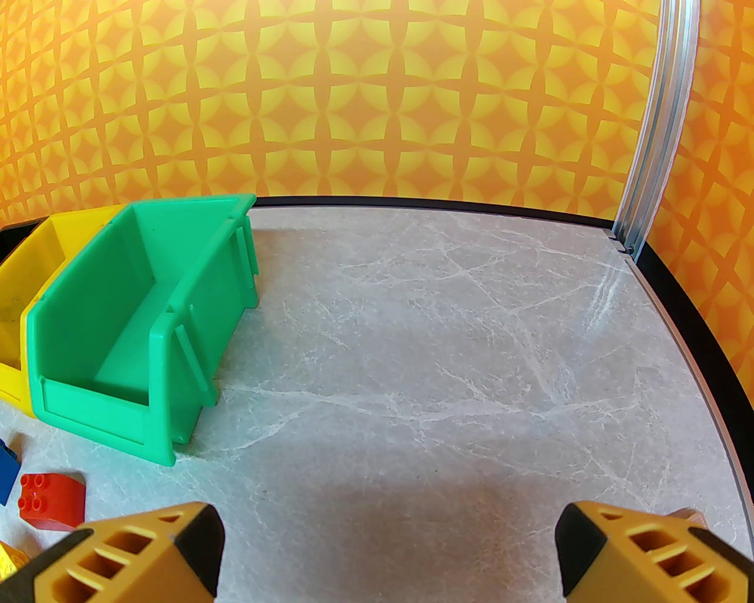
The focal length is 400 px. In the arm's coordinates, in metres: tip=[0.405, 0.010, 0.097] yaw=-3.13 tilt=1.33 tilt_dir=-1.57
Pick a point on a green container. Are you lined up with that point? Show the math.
Green container: at (129, 334)
Where the gripper would land if lowered vertically: (373, 582)
Gap right in the image ≈ -0.188 m
Gap up in the image ≈ 0.151 m
Image right, in the arm's axes = (cos(yaw), sin(yaw)) = (cos(-3.13), sin(-3.13)) = (-1.000, -0.012)
Image up, in the arm's axes = (-sin(yaw), cos(yaw)) = (0.012, -1.000)
Move = gap right × image right + gap up × image up = -0.188 × (-1.000, -0.012) + 0.151 × (0.012, -1.000) = (0.190, -0.149) m
Goal = tip + move = (0.405, 0.010) + (0.190, -0.149) = (0.595, -0.139) m
Distance to move = √(0.190² + (-0.149)²) = 0.241 m
Lined up (within 0.02 m)? 0.241 ≥ 0.02, so no
